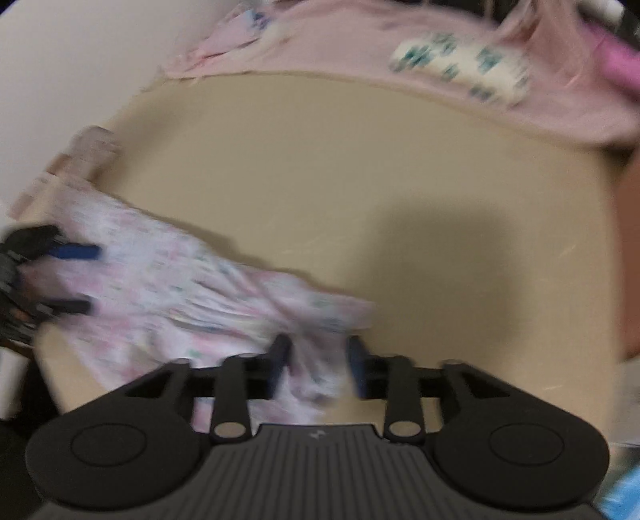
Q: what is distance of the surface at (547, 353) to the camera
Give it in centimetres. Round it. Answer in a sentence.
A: From where the picture was taken, the surface at (547, 353) is about 14 centimetres away.
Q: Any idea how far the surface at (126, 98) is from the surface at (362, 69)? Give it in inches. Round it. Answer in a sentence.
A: Taking depth into account, the surface at (126, 98) and the surface at (362, 69) are 21 inches apart.
